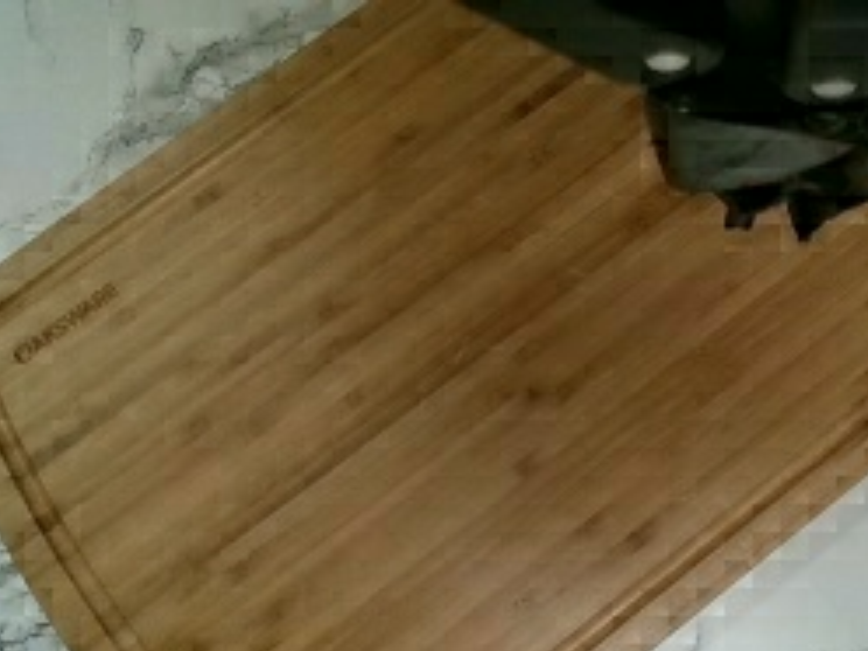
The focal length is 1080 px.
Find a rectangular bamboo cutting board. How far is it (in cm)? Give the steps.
Position in the image: (439, 435)
Opposite edges: (268, 73), (695, 614)
Span in pixels = √((695 − 268)² + (614 − 73)²) = 689 px
Actual span ≈ 29.7 cm
Depth = focal length × actual span ÷ span in pixels = 1080 × 29.7 ÷ 689 = 46.6 cm
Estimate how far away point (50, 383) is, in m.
0.453
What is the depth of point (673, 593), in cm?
42.7
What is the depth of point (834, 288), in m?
0.446
